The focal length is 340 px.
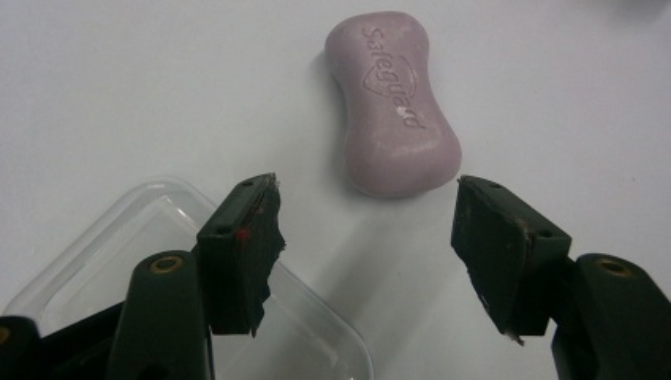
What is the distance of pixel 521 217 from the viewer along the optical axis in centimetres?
7.6

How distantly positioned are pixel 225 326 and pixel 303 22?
0.177 m

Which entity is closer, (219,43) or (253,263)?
(253,263)

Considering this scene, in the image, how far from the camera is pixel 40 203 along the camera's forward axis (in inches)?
6.60

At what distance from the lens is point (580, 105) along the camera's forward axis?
0.177m

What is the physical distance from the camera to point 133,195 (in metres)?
0.167

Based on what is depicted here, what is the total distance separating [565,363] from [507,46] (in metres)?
0.176

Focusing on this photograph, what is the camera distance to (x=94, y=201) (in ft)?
0.548

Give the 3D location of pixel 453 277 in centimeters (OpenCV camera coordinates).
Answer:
(5.2, 3.9, 15.1)

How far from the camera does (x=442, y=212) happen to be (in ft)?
0.527

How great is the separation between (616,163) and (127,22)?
276 mm

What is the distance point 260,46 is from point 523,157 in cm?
15.2

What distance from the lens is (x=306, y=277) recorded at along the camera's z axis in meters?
0.153

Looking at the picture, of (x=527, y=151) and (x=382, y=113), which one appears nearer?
(x=382, y=113)

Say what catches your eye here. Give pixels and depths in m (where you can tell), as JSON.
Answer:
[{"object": "soap", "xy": [394, 106], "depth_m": 0.146}, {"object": "clear lid", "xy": [102, 255]}]

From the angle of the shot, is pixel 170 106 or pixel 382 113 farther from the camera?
pixel 170 106

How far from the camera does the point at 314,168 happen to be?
0.170 meters

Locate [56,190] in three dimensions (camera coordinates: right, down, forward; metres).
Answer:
(-0.139, 0.000, 0.169)
